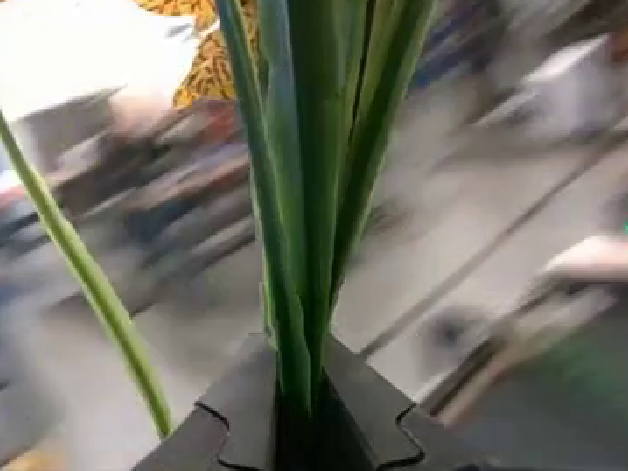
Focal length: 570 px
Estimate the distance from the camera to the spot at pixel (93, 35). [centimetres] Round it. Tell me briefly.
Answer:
About 345 centimetres.
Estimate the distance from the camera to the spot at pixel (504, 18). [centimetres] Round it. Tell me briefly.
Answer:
About 490 centimetres.
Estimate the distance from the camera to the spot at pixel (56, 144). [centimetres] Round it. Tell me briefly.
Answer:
About 350 centimetres.
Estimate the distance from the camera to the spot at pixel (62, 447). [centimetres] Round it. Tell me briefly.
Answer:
About 260 centimetres.
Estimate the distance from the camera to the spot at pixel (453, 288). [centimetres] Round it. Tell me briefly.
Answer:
About 312 centimetres.
